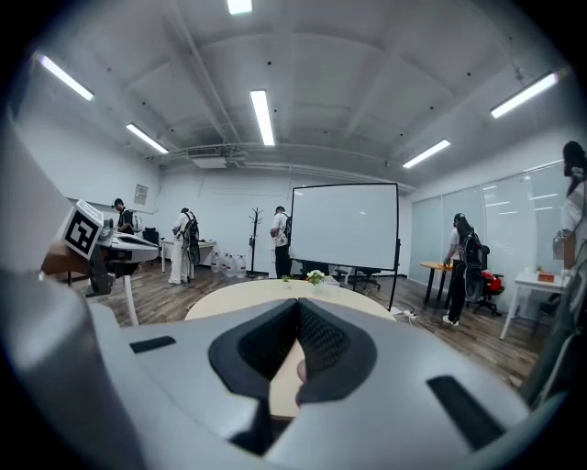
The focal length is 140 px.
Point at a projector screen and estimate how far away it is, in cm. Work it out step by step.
Pixel: (344, 225)
Opposite edges: (292, 229), (398, 229)
Size in the image = 398 - 292 = 106 px
Physical size ~ 116.7 cm
Depth = focal length * physical size / size in the image = 140 * 116.7 / 106 = 154.1 cm
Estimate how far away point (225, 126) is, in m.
2.586
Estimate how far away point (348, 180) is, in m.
3.653
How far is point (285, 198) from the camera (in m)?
3.654
